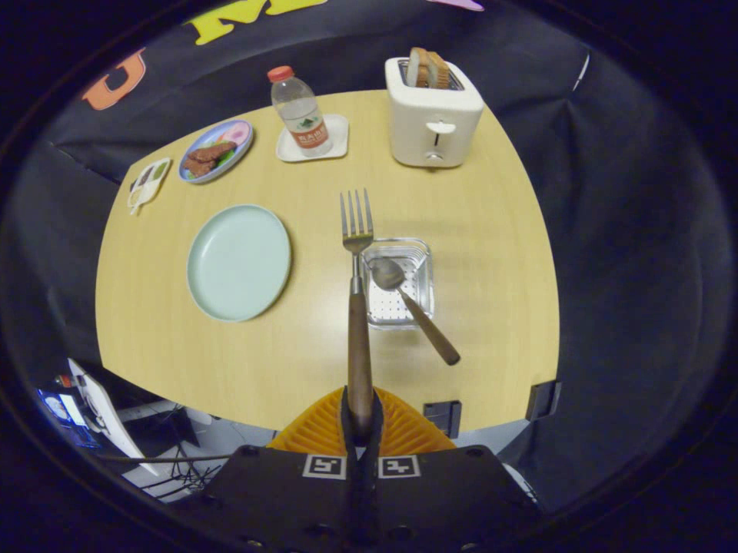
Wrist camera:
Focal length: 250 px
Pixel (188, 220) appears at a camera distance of 0.39 metres.
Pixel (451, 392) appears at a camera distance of 0.30 metres.
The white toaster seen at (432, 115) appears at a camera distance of 0.23 metres.
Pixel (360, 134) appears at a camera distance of 0.39 metres.
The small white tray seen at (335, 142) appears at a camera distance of 0.38 metres.
